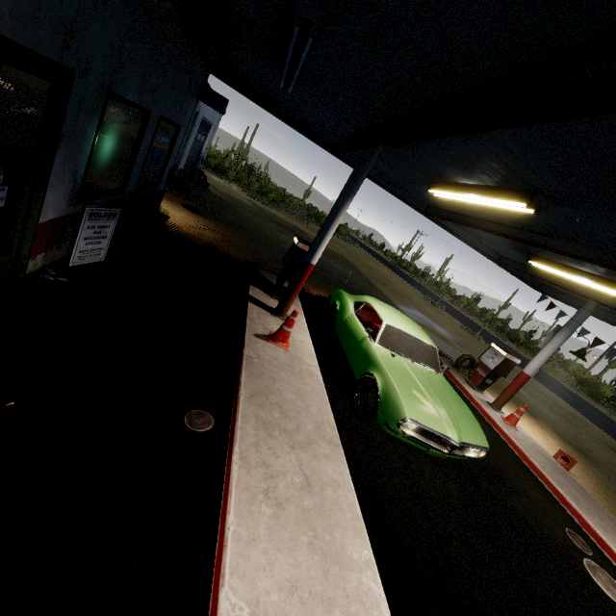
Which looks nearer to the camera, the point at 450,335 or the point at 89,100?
the point at 89,100

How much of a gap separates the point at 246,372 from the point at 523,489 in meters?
6.08

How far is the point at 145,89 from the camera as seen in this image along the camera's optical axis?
496cm

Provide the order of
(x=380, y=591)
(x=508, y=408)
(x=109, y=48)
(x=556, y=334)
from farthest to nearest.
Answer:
(x=508, y=408) → (x=556, y=334) → (x=109, y=48) → (x=380, y=591)

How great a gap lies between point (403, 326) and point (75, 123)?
6010mm

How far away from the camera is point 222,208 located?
15859 millimetres

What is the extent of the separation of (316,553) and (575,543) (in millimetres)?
5728

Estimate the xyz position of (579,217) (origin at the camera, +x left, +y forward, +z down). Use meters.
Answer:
(-3.79, 4.30, -1.27)

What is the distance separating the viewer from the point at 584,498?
6.85 m

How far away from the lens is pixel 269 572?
236 centimetres

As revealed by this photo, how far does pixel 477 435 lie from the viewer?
4.95 meters

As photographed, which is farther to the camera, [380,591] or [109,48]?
[109,48]

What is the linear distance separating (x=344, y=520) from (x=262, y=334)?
3239 millimetres

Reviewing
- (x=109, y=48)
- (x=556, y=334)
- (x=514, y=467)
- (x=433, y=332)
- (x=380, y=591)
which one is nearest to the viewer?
(x=380, y=591)

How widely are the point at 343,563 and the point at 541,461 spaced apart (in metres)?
7.24

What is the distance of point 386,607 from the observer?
258cm

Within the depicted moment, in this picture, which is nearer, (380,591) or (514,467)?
(380,591)

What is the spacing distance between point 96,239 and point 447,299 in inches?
1902

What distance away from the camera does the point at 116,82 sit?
13.4ft

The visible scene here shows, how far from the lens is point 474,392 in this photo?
963cm

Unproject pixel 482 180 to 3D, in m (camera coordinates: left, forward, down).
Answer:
(-2.89, 5.09, -2.11)

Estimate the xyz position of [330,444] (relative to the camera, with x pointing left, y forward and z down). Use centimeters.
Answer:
(-29, 399, 177)

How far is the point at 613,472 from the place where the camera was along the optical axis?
10.0 m
